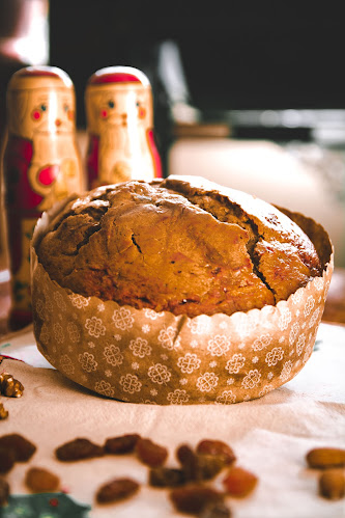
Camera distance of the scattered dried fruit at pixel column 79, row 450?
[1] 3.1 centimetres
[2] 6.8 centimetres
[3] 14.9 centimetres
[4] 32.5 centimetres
4

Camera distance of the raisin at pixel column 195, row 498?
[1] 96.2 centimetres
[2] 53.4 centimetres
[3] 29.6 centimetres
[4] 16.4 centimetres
3

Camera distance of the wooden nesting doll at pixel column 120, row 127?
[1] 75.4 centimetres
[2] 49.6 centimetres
2

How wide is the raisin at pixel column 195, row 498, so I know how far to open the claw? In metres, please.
0.010 metres

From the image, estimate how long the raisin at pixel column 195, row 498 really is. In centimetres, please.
1.8 centimetres

